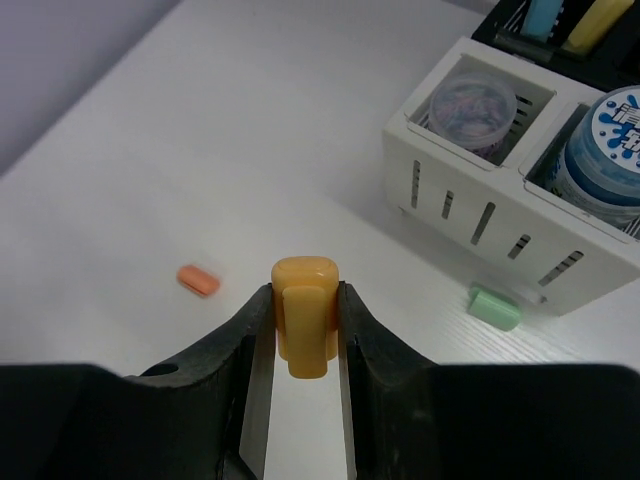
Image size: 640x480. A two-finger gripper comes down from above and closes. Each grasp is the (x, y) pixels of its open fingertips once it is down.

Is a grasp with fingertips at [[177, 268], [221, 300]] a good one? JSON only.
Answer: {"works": true}

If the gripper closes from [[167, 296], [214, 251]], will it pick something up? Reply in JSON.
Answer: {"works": true}

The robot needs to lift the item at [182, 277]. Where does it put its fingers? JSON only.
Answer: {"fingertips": [[188, 300], [212, 264]]}

